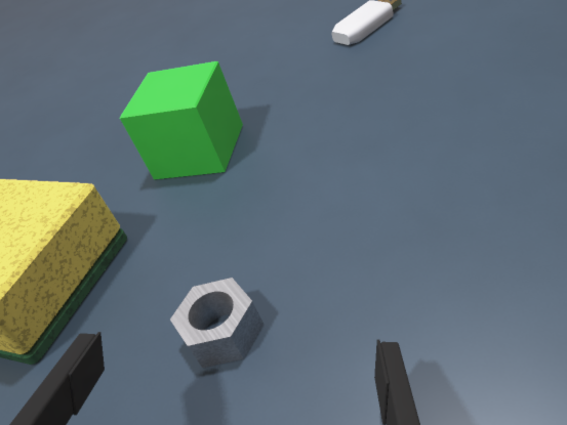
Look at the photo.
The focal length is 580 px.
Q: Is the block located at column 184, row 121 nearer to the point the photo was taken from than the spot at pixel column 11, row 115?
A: yes
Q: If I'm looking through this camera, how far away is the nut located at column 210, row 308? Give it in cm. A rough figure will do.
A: 21
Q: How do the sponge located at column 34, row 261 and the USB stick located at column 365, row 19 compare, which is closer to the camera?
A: sponge
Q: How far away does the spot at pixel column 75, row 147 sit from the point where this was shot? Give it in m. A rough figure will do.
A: 0.34
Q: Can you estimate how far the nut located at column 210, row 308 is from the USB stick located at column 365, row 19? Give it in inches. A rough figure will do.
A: 8
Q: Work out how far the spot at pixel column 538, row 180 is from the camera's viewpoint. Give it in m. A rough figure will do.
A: 0.22
